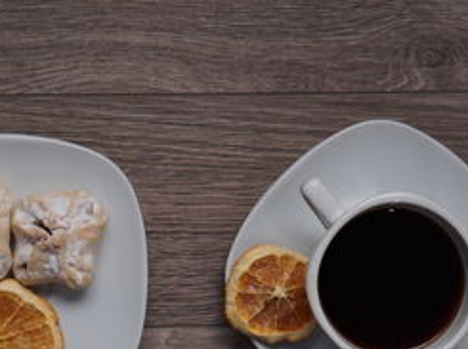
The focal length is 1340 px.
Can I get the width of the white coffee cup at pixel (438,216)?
7.7 cm
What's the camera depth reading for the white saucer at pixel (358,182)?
64.7 cm
